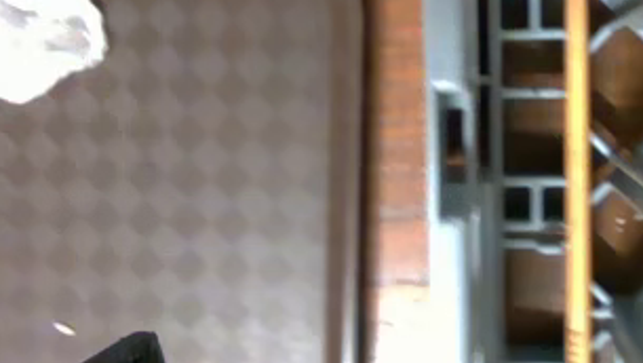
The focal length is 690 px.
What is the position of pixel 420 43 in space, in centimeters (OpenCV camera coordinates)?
(3.7, -5.1, 24.6)

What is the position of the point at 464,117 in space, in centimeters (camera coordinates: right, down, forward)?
(3.4, -1.5, 15.9)

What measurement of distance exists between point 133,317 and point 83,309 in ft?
0.07

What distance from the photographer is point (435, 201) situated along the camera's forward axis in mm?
156

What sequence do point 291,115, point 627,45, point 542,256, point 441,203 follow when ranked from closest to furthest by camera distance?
1. point 441,203
2. point 627,45
3. point 542,256
4. point 291,115

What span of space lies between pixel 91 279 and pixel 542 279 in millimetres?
181

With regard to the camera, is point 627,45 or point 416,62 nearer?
point 627,45

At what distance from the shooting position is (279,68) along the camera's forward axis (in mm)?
263

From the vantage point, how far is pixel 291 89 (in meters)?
0.26

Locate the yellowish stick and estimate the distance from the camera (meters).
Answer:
[574,142], 0.210 meters

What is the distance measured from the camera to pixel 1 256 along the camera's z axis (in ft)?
1.02

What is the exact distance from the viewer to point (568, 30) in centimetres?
21.2

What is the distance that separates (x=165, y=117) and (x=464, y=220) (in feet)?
0.51

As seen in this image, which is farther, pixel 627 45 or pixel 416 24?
pixel 416 24

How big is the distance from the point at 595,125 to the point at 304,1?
116 millimetres

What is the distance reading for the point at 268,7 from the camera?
0.26 metres

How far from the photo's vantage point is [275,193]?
0.27 metres

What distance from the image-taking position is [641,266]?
0.23 meters
